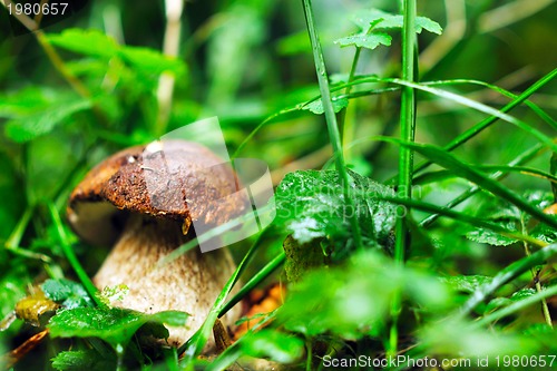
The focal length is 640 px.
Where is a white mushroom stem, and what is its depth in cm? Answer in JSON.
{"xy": [168, 279], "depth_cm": 32.2}
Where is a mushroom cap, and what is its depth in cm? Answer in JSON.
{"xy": [154, 191], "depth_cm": 28.8}
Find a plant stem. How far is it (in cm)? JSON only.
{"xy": [536, 277], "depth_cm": 26.7}
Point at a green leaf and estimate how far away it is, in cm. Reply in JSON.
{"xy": [357, 296], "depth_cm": 20.9}
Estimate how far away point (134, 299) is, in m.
0.31
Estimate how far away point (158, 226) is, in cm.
34.2
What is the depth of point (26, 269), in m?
0.35
